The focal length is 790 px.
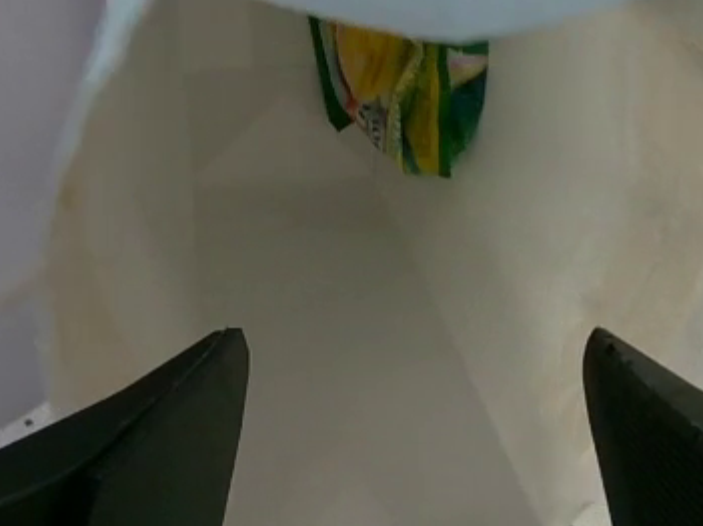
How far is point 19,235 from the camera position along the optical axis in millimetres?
801

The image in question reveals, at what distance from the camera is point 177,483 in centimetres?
10.7

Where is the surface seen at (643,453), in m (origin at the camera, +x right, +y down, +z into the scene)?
(0.039, 0.026, 0.104)

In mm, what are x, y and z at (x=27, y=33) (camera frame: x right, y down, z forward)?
(-292, -209, 726)

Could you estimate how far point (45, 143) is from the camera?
0.779 metres

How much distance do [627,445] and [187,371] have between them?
6.5 centimetres

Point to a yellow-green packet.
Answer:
(403, 91)

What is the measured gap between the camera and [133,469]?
0.092 metres

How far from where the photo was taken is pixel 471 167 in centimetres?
40.6

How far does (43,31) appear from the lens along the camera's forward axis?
0.734 metres

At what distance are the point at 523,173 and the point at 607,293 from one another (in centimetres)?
7.0

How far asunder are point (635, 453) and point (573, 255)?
268 mm

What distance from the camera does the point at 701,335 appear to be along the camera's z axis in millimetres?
327

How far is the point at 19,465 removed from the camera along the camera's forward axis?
0.280 ft

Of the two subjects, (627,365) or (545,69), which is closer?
(627,365)

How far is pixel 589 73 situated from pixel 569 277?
9.9 centimetres

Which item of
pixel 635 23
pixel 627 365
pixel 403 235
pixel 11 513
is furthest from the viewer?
pixel 403 235

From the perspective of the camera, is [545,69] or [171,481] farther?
[545,69]
